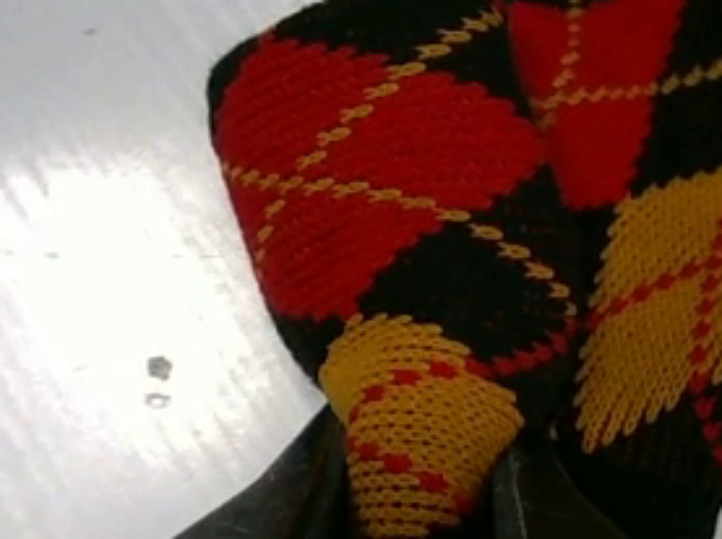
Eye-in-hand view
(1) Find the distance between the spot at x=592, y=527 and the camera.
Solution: That's 3.7 inches.
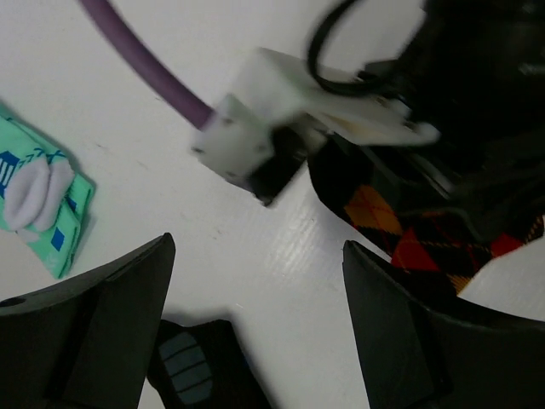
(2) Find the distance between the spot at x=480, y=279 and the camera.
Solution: That's 9.1 inches.
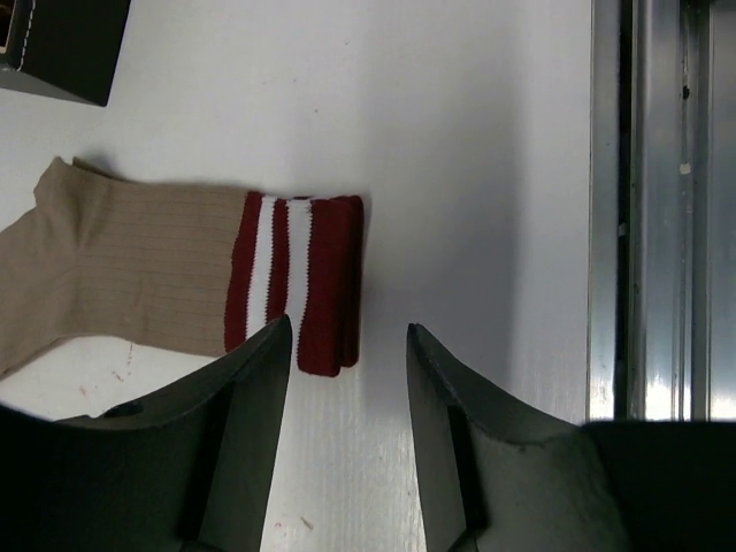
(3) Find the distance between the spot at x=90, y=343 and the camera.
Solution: That's 9.5 inches.
